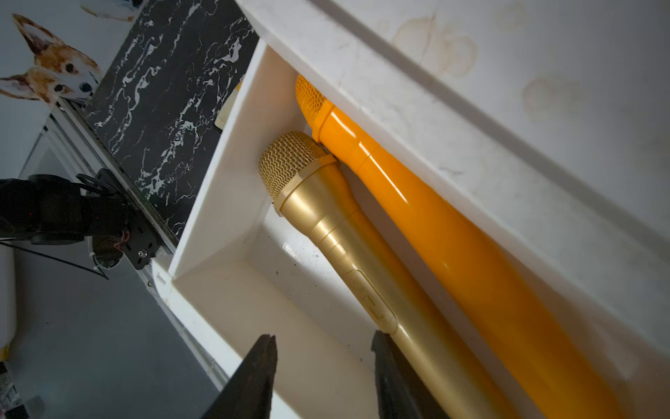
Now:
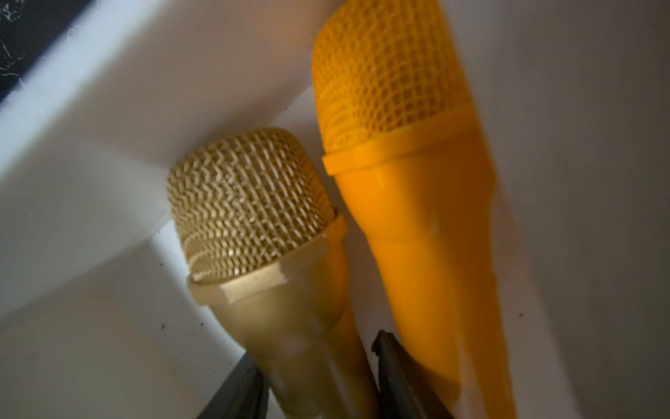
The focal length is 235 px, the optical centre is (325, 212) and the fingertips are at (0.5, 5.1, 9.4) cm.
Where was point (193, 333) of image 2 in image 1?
[293, 272]
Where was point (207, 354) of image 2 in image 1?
[303, 284]
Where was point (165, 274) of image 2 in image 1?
[272, 242]
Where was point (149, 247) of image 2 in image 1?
[261, 229]
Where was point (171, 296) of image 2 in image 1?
[276, 253]
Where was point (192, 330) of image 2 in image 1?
[291, 271]
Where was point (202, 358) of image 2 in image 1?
[299, 287]
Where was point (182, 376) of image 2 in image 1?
[291, 301]
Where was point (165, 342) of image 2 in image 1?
[279, 282]
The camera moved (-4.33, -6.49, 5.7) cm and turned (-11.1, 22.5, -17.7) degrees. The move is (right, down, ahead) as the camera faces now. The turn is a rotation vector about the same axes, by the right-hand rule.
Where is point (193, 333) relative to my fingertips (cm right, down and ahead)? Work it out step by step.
Match in image 1: (293, 272)
Lens distortion: small
With the camera's turn undone = (293, 272) rotated by (11.1, -22.5, 17.7) degrees = (179, 201)
Shift in y = 201 - 333 = -132 px
Pixels from centre = 201 - 212 = -11 px
Depth = (focal length · move down - pixels from centre · move ahead) / shift = (235 · (-6.49) - (-11) · 5.7) / (-132) = (-1525.15 - (-62.7)) / (-132) = -1462.45 / (-132) = 11.1 cm
Right of the camera ≈ -6.2 cm
Down from the camera ≈ 5.3 cm
Offset = (right, down, depth) - fingertips = (-6.2, 5.3, 11.1) - (0.5, 5.1, 9.4) = (-6.7, 0.2, 1.7) cm
Would closing now pinch that exact spot? no
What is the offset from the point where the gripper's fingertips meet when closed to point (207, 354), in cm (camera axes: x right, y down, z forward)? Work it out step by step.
Match in image 1: (303, 284)
Lens distortion: small
With the camera's turn undone = (303, 284) rotated by (11.1, -22.5, 17.7) degrees = (188, 217)
Shift in y = 217 - 354 = -137 px
Pixels from centre = 217 - 212 = 5 px
Depth = (focal length · move down - pixels from centre · move ahead) / shift = (235 · (-6.49) - 5 · 5.7) / (-137) = (-1525.15 - 28.5) / (-137) = -1553.65 / (-137) = 11.3 cm
Right of the camera ≈ -5.7 cm
Down from the camera ≈ 6.3 cm
Offset = (right, down, depth) - fingertips = (-5.7, 6.3, 11.3) - (0.5, 5.1, 9.4) = (-6.2, 1.2, 1.9) cm
Would closing now pinch that exact spot? no
